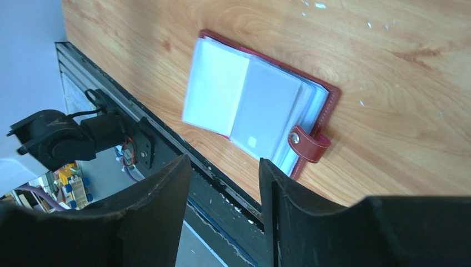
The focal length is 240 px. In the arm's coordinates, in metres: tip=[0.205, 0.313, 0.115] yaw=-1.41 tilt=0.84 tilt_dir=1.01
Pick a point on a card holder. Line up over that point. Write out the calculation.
Card holder: pixel (309, 144)
Spot straight below the gripper: (290, 124)
Error right in the image: about 0.024 m
Error up in the image: about -0.009 m
Image right, in the arm's axes = (cos(yaw), sin(yaw)) = (cos(-1.41), sin(-1.41)) = (0.160, -0.987)
Image up, in the arm's axes = (-sin(yaw), cos(yaw)) = (0.987, 0.160)
Move = error right * image right + error up * image up = 0.024 * (0.160, -0.987) + (-0.009) * (0.987, 0.160) = (-0.005, -0.025) m
New position = tip + move = (0.205, 0.313) + (-0.005, -0.025) = (0.200, 0.288) m
Distance to move = sqrt((-0.005)^2 + (-0.025)^2) = 0.025 m
Lined up before the move (within 0.02 m)? 0.025 >= 0.02, so no
